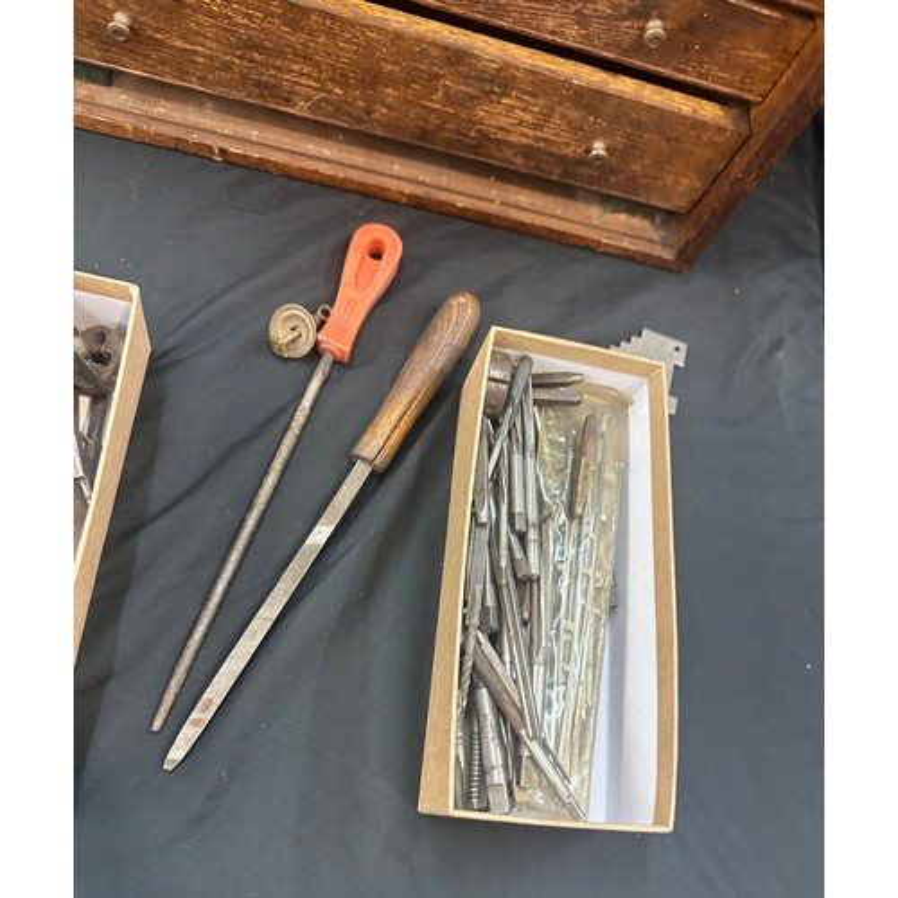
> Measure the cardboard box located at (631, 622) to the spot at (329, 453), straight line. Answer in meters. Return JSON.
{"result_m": 0.218}
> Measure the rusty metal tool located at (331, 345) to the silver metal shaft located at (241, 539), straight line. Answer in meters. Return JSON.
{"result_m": 0.140}
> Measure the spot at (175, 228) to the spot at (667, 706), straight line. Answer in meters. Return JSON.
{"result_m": 0.436}
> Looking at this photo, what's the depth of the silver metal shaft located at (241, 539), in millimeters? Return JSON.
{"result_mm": 823}
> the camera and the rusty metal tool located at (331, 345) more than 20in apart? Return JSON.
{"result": true}
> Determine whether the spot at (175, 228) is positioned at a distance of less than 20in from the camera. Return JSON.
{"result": false}
